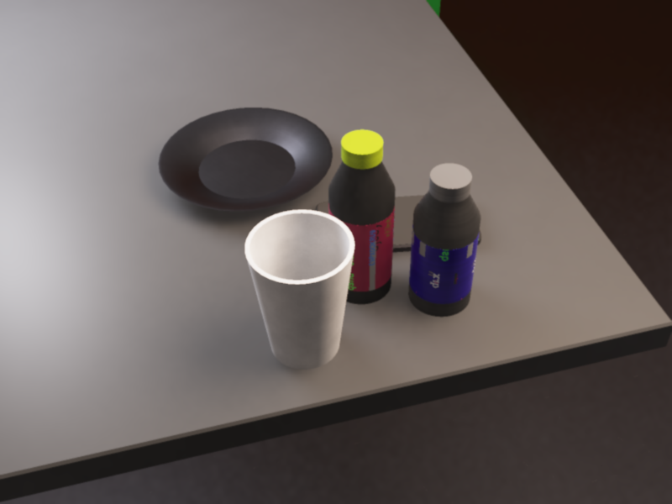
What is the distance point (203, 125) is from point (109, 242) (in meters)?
0.170

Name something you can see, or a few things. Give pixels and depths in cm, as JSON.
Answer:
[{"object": "plate", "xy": [245, 159], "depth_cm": 82.4}, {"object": "bottle", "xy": [444, 243], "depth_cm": 62.0}]

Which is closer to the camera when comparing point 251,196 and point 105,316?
point 105,316

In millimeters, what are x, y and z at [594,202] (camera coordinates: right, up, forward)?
(603, 115, 1980)

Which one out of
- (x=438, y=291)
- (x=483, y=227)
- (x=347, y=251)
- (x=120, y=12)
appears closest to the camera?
(x=347, y=251)

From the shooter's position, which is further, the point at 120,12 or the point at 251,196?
the point at 120,12

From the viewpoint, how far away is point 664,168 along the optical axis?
2072 millimetres

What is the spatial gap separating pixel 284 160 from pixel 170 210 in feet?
0.402

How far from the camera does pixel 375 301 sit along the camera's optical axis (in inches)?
27.04

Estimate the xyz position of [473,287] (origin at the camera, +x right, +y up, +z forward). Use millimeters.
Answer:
(113, -29, 697)

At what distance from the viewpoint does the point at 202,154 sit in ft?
2.717

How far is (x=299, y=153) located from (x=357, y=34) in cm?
25.4

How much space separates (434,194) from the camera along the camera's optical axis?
609 millimetres

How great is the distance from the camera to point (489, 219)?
0.760 metres

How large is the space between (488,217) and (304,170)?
0.178 meters

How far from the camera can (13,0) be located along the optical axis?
1087mm

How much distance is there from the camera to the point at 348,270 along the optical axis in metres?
0.582

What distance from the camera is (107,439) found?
593 mm
